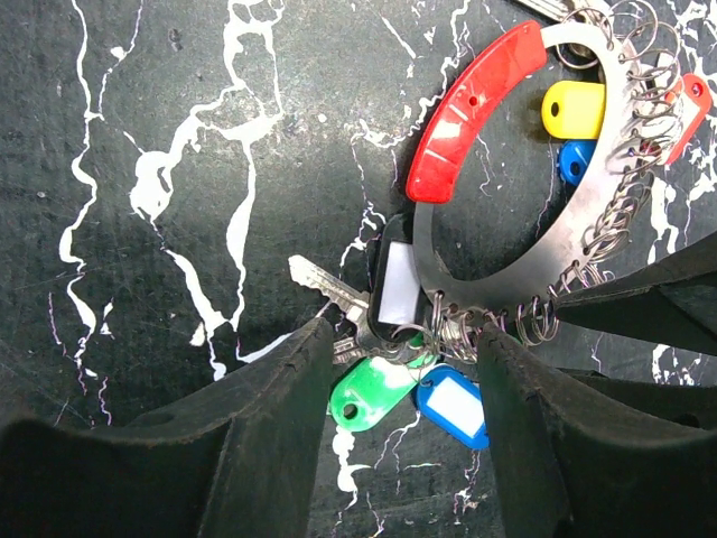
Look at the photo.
Are the jaws nearer the green tag at <378, 383> or the yellow key?
the green tag
